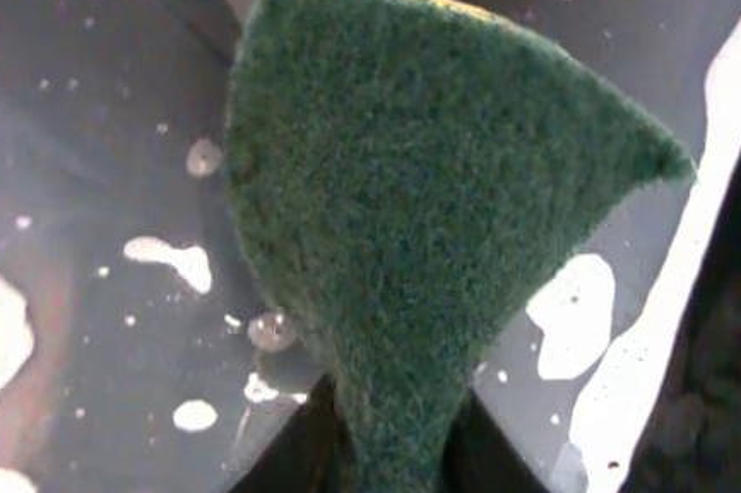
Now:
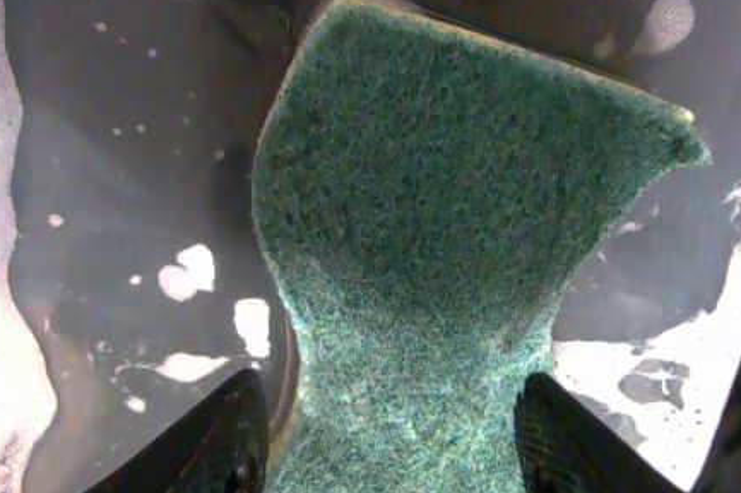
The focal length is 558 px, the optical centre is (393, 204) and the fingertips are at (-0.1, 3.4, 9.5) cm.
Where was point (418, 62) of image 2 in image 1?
[372, 37]
